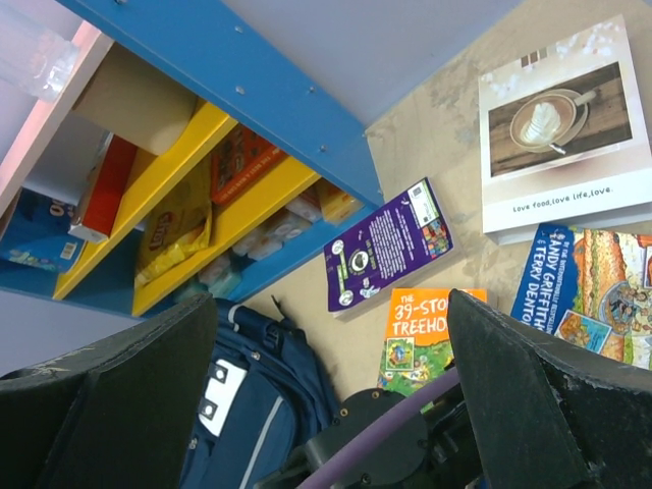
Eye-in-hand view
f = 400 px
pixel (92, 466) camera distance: 2.9 inches.
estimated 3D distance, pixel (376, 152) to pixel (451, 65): 6.8 inches.
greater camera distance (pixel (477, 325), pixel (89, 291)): Pixel (89, 291).
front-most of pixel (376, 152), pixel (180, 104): Pixel (180, 104).
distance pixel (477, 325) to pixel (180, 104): 18.9 inches.
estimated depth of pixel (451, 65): 24.0 inches.
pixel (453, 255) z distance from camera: 18.9 inches.
